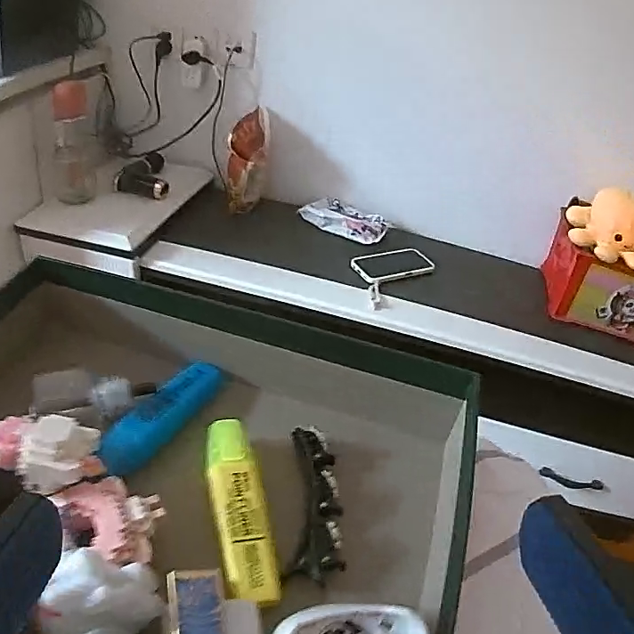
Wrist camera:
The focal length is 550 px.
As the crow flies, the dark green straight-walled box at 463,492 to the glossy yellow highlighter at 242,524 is 10.0 centimeters.
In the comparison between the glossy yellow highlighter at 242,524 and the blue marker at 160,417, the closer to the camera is the glossy yellow highlighter.
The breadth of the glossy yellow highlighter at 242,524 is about 2.6 centimeters.
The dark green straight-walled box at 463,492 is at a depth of 22.9 centimeters.
